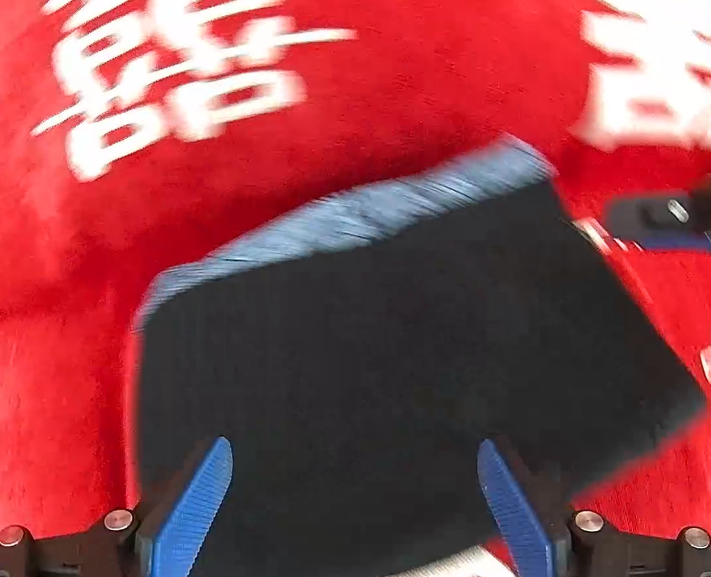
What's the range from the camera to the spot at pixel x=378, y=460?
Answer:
Approximately 0.167 m
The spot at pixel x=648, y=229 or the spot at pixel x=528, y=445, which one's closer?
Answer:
The spot at pixel x=648, y=229
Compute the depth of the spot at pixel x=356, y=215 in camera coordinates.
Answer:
Approximately 0.223 m
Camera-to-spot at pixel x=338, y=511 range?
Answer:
Approximately 0.155 m
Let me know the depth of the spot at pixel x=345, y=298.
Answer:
Approximately 0.209 m
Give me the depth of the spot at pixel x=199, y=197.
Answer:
Approximately 0.249 m
